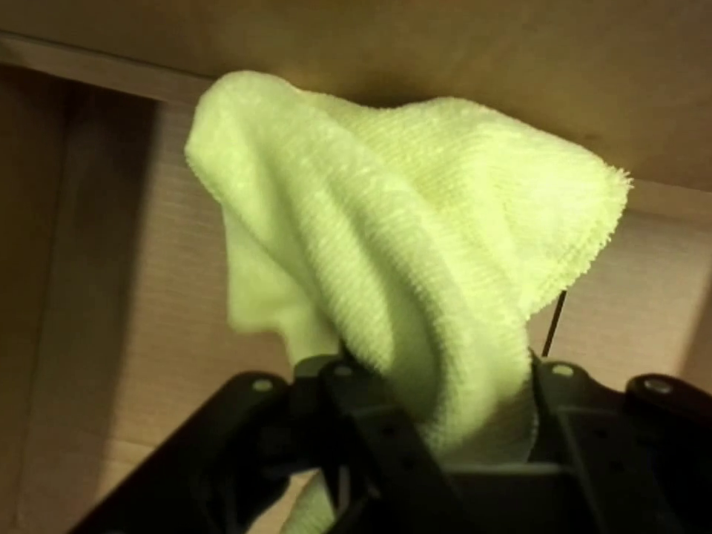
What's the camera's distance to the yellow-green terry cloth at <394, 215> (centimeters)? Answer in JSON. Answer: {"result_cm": 12.7}
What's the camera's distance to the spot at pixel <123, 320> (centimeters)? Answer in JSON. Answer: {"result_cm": 27.1}
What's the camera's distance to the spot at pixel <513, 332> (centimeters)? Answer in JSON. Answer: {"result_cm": 13.0}
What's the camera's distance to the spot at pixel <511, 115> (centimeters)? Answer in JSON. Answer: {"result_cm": 15.0}
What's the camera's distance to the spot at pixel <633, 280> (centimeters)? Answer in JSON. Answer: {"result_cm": 28.7}
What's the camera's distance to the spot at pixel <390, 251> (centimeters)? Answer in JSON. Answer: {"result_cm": 12.7}
